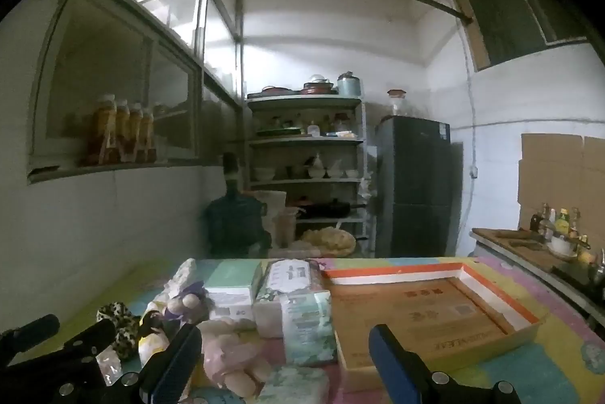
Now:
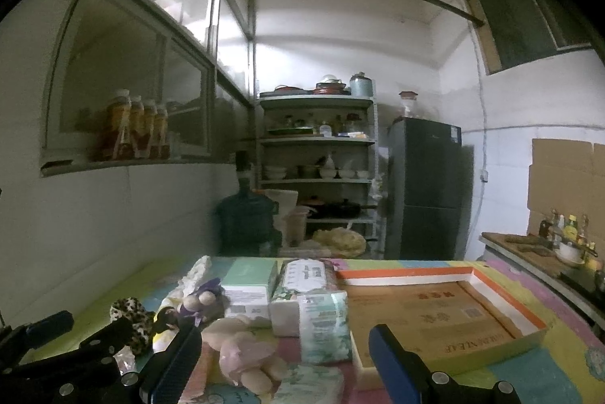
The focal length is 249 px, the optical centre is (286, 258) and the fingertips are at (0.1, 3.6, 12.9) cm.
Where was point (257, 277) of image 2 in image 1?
[242, 278]
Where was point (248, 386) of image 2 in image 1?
[232, 389]
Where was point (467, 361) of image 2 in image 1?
[457, 358]
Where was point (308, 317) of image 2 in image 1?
[291, 318]
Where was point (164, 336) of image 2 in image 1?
[149, 340]
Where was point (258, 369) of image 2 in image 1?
[242, 371]
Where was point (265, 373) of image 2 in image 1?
[249, 375]
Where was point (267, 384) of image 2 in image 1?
[251, 387]
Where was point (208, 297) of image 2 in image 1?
[191, 300]
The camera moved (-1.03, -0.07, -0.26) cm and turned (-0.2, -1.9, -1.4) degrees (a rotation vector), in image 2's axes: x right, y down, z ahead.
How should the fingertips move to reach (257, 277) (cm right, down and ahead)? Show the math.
Match in image 1: (242, 278)
Lens distortion: small
Without the rotation = (242, 278) rotated by (0.2, 1.9, 1.4) degrees = (250, 276)
Shift in x = 250 - 257 = -7 px, too small to triangulate
Depth ≈ 31.2 cm
Right of the camera = (x - centre x) * depth / focal length = (257 - 286) * 31.2 / 249 = -3.6 cm
Down from the camera = (y - centre y) * depth / focal length = (277 - 258) * 31.2 / 249 = 2.4 cm
From the fingertips = (right, down, depth) - fingertips = (-3.6, 2.4, 31.2) - (0.1, 3.6, 12.9) = (-3.7, -1.2, 18.3) cm
Between the fingers? no
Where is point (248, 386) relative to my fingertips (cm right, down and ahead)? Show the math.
Match in image 1: (232, 389)
Lens distortion: too large to triangulate
Depth ≈ 20.7 cm
Right of the camera ≈ -3.5 cm
Down from the camera ≈ 11.9 cm
From the fingertips = (right, down, depth) - fingertips = (-3.5, 11.9, 20.7) - (0.1, 3.6, 12.9) = (-3.6, 8.3, 7.8) cm
Between the fingers? no
